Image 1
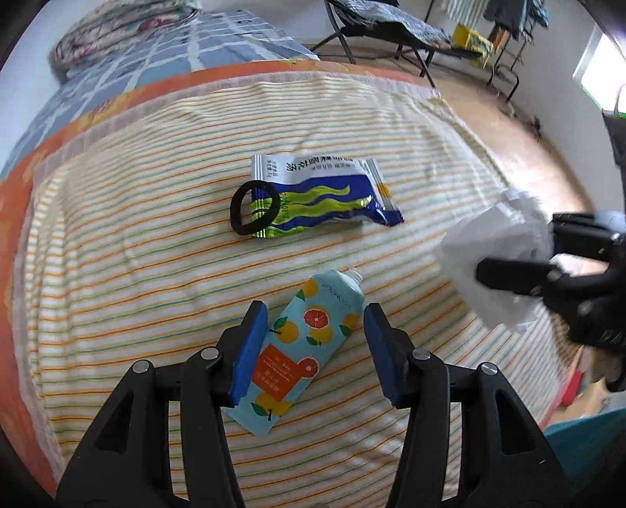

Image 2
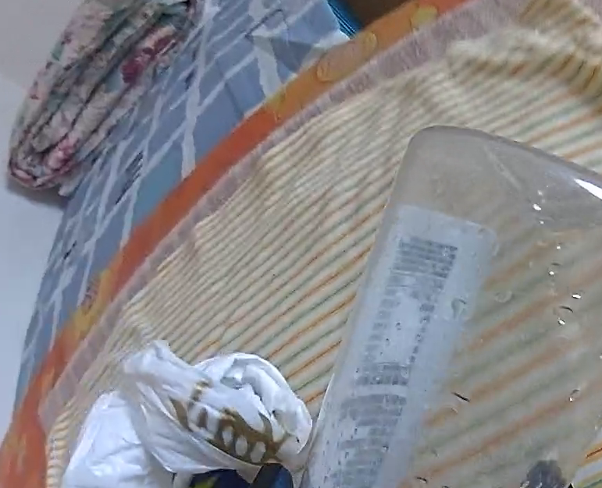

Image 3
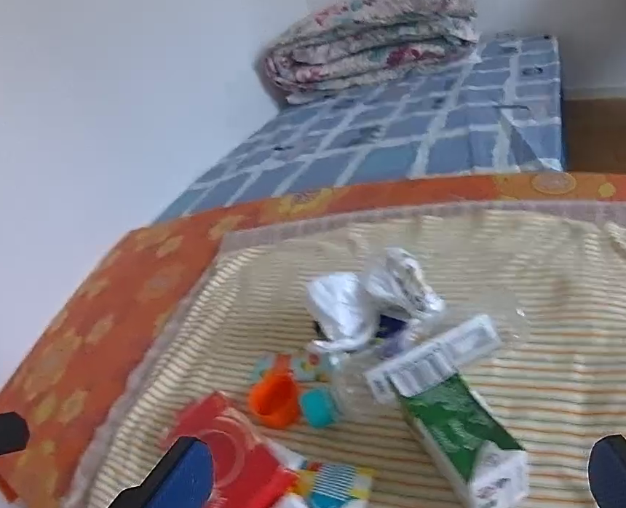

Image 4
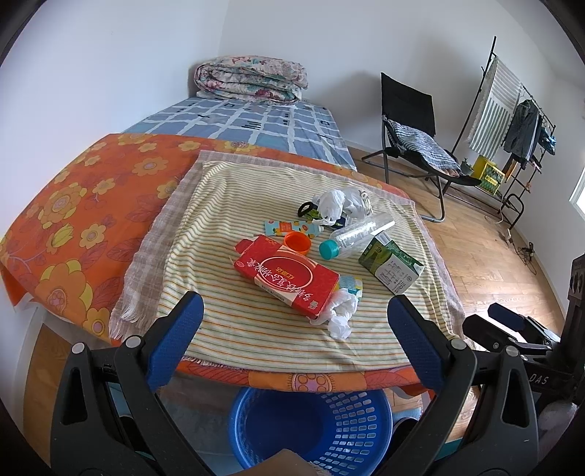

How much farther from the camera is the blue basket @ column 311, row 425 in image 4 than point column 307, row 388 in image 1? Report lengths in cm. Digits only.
27.9
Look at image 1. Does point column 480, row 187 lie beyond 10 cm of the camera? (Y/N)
Y
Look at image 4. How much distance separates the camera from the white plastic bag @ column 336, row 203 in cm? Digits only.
38.2
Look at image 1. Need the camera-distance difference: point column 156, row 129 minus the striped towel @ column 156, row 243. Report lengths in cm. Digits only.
4.5
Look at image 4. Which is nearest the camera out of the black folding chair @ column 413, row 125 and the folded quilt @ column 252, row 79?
folded quilt
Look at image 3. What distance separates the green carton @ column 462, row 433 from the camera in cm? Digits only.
23.6
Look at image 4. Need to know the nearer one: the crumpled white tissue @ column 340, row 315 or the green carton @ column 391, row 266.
crumpled white tissue
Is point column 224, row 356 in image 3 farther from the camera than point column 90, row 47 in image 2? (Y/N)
N
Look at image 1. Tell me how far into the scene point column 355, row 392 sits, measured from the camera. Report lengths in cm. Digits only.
11.5
